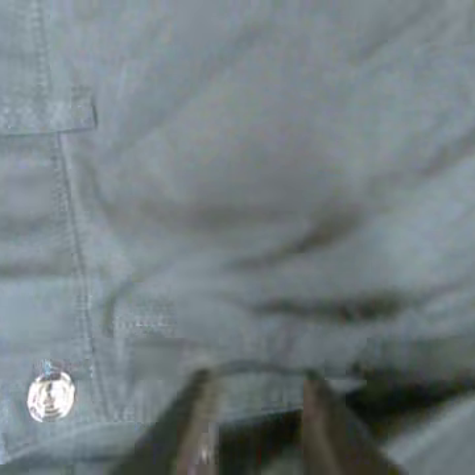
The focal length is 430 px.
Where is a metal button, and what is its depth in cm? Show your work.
Position in the image: (50, 393)
Endpoints: (50, 371), (50, 421)
Size in the image = 421 - 371 = 50 px
True size ≈ 2.1 cm
Depth = focal length * true size / size in the image = 430 * 2.1 / 50 = 18.1 cm
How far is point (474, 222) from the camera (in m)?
0.250
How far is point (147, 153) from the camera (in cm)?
17.5
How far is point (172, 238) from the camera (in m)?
0.182
